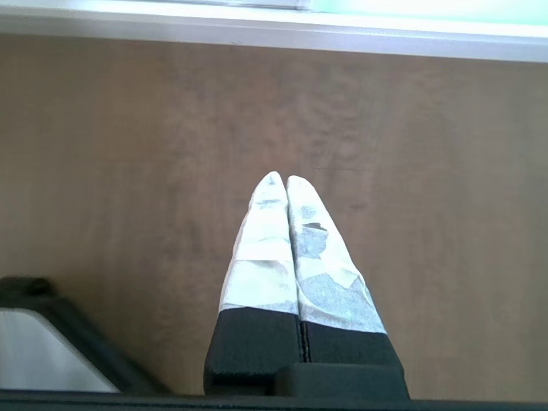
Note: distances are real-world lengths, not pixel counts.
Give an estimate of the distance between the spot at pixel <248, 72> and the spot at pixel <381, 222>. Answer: About 0.363 meters apart.
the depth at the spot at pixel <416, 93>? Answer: Its depth is about 0.689 meters.
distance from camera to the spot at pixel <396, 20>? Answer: That's 0.614 meters.
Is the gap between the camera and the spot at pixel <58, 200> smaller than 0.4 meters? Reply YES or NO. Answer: NO
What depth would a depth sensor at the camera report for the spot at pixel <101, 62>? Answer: I'd say 0.645 meters.
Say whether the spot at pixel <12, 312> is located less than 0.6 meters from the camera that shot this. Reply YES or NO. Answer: YES
